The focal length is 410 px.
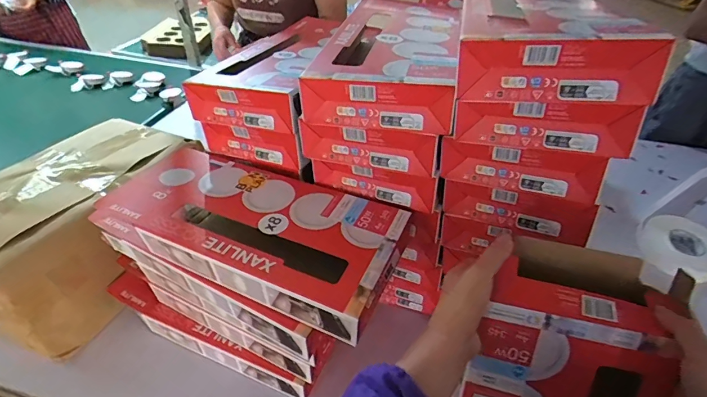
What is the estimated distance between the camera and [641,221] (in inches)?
38.50

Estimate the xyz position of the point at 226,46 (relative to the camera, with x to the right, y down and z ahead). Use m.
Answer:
(-0.397, -0.473, 1.270)

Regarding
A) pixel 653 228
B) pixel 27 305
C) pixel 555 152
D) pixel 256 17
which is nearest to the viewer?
pixel 555 152

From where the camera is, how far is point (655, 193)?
1068 millimetres

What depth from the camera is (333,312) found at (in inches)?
17.61

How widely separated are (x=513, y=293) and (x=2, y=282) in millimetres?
670

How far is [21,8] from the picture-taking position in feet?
5.689

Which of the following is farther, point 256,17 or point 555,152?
point 256,17

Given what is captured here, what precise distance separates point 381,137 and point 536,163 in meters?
0.185

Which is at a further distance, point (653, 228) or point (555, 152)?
point (653, 228)

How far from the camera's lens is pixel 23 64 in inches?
63.45

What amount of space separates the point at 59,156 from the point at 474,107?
78.2cm

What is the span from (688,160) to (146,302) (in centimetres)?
143.6

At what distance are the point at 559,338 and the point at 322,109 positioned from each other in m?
0.353

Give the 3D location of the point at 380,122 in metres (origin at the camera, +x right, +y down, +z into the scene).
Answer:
(0.033, -0.092, 0.492)

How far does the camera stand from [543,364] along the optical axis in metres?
0.396

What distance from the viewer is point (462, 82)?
41.7cm

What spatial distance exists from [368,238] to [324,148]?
13.8 centimetres

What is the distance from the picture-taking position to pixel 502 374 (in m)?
0.412

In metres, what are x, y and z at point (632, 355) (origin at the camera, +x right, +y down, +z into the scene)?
(0.253, 0.143, 0.370)

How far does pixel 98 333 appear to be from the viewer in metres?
0.728

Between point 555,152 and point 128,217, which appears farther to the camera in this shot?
point 128,217

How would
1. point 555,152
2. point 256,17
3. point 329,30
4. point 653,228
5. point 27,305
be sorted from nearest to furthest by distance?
point 555,152
point 27,305
point 329,30
point 653,228
point 256,17
